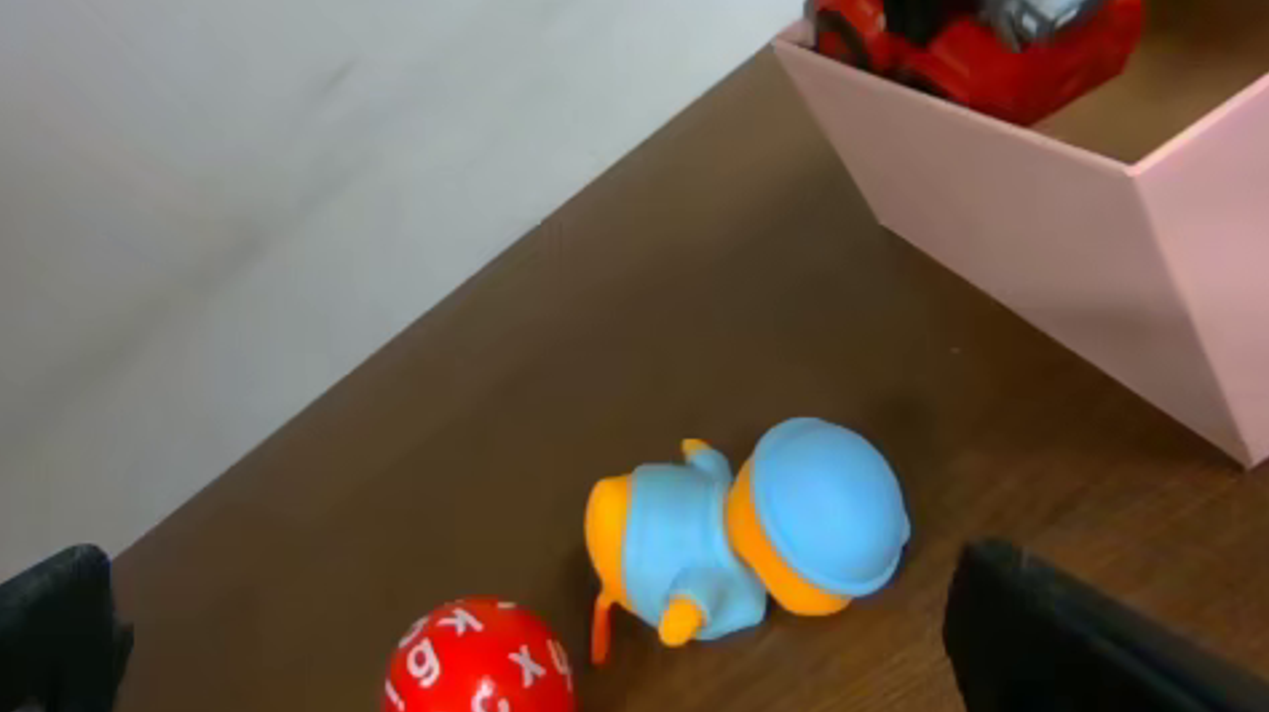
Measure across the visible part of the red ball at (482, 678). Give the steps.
Real size ≈ 5.8 cm
Edge pixels: (389, 678), (571, 678)
Apparent size = 571 − 389 = 182 px
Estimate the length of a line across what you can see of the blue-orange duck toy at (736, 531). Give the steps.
Real size ≈ 10.1 cm
Edge pixels: (594, 561), (900, 497)
Apparent size = √((900 − 594)² + (561 − 497)²) = 313 px
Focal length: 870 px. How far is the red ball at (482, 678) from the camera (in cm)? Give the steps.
Distance = focal length × real size / apparent size = 870 × 5.8 / 182 = 27.7 cm
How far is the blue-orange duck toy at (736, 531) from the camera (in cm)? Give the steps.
Distance = focal length × real size / apparent size = 870 × 10.1 / 313 = 28.1 cm
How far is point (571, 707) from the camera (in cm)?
28.3
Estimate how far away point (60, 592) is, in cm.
8.4
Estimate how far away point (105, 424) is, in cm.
64.8
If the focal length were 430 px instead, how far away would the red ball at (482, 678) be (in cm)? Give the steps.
Distance = focal length × real size / apparent size = 430 × 5.8 / 182 = 13.7 cm
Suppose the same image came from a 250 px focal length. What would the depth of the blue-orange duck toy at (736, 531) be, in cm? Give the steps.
Distance = focal length × real size / apparent size = 250 × 10.1 / 313 = 8.1 cm
